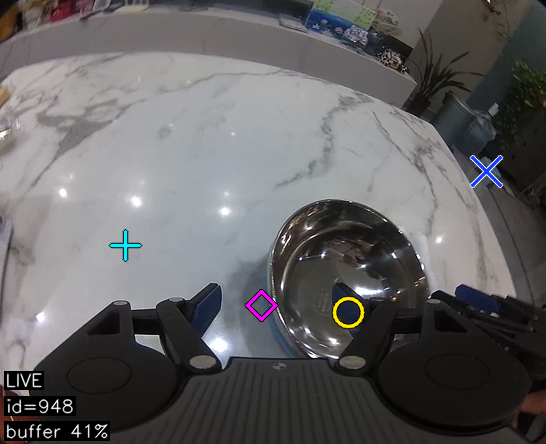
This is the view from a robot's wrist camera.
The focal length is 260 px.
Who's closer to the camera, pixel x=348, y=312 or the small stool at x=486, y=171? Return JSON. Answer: {"answer": "pixel x=348, y=312"}
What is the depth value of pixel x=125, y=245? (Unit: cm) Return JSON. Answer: {"answer_cm": 18.0}
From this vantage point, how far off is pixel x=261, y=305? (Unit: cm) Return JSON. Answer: {"answer_cm": 19.1}
